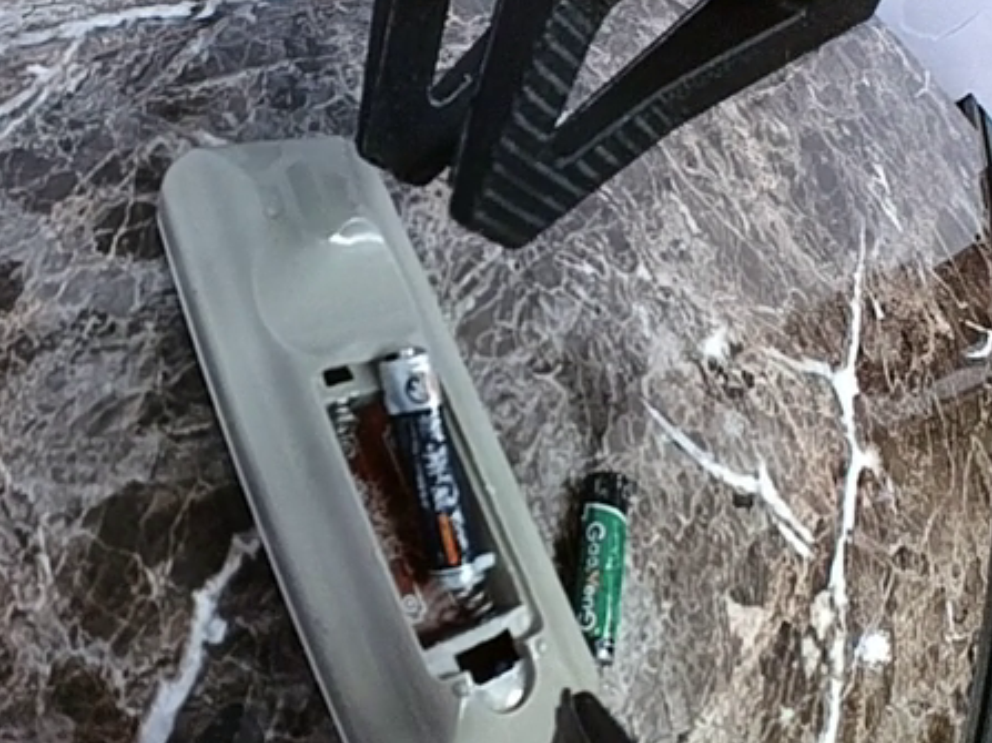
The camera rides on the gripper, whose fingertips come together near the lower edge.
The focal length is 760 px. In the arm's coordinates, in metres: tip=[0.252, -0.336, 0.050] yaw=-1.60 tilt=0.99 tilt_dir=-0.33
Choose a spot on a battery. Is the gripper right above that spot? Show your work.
Battery: at (429, 460)
Spot straight below the gripper: (351, 730)
Error right in the picture ≈ 0.010 m
Error up in the picture ≈ 0.045 m
Picture right, in the arm's axes = (cos(yaw), sin(yaw)) = (cos(-1.60), sin(-1.60)) = (-0.029, -1.000)
Picture up, in the arm's axes = (-sin(yaw), cos(yaw)) = (1.000, -0.029)
Move = error right * picture right + error up * picture up = 0.010 * (-0.029, -1.000) + 0.045 * (1.000, -0.029) = (0.045, -0.011) m
Target = tip + move = (0.252, -0.336) + (0.045, -0.011) = (0.297, -0.347) m
Length of the move = sqrt(0.045^2 + (-0.011)^2) = 0.046 m
Lined up (within 0.02 m)? 0.046 >= 0.02, so no
